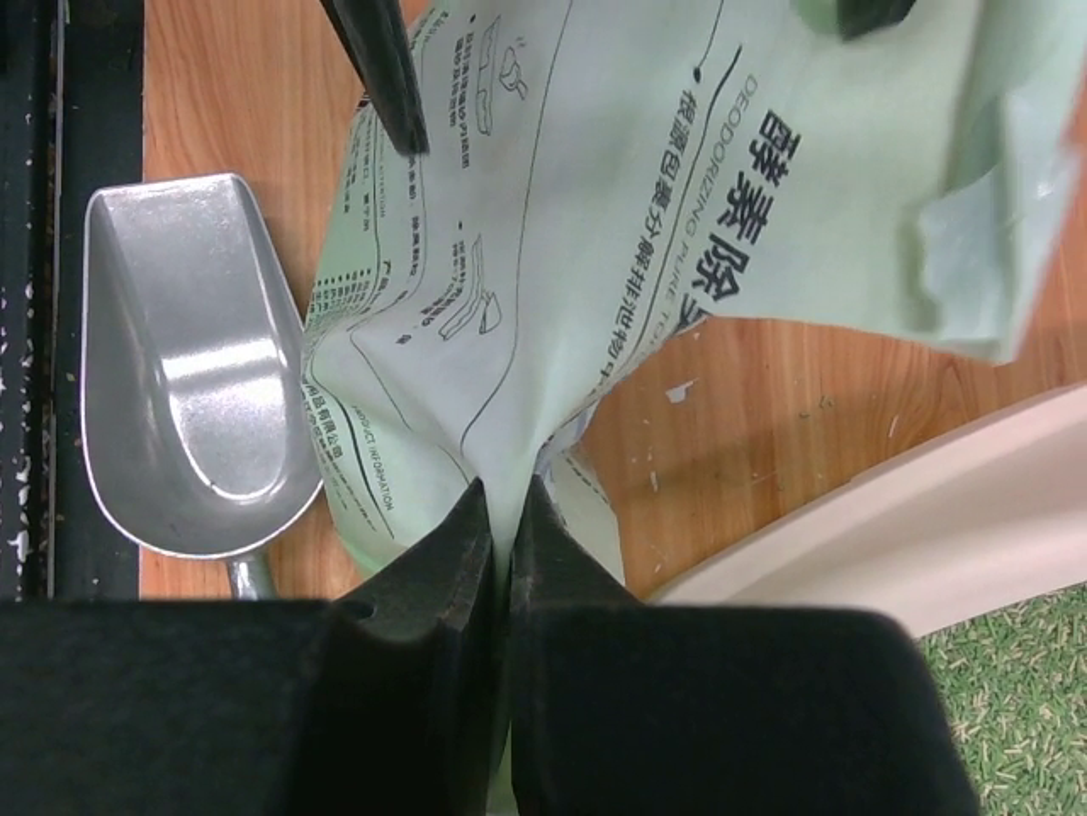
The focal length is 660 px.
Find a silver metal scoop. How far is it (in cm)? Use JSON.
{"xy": [197, 451], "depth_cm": 25.4}
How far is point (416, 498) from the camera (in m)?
0.154
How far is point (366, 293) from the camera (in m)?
0.165
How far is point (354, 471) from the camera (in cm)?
16.8
